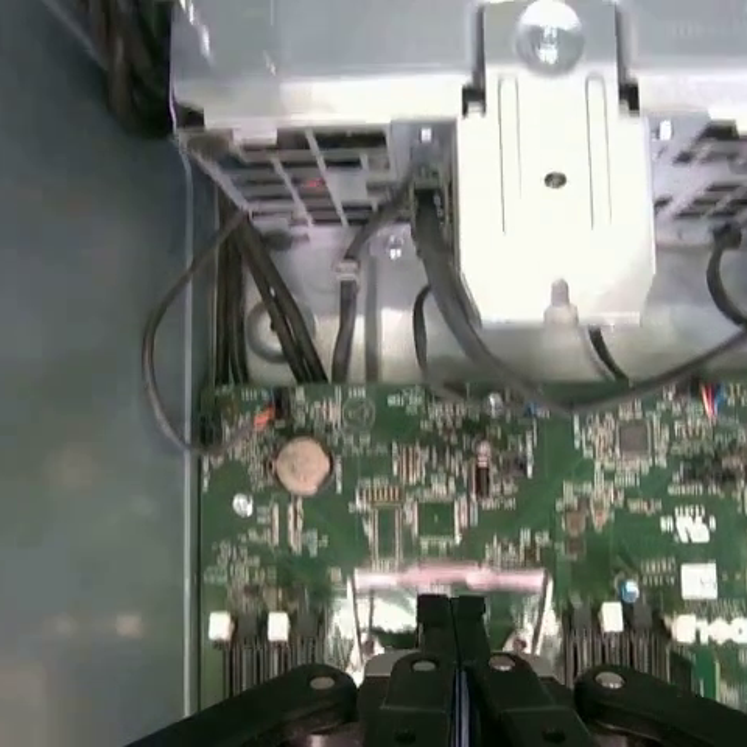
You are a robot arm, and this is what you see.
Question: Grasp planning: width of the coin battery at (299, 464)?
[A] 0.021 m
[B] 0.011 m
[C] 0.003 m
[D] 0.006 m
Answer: A

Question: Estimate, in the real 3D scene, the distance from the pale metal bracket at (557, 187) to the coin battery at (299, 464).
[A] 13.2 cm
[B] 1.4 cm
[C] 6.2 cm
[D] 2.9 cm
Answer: A

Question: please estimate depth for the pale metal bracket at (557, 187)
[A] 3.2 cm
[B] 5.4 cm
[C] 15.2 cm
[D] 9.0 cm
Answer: C

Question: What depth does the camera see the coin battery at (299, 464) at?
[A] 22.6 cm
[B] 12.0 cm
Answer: A

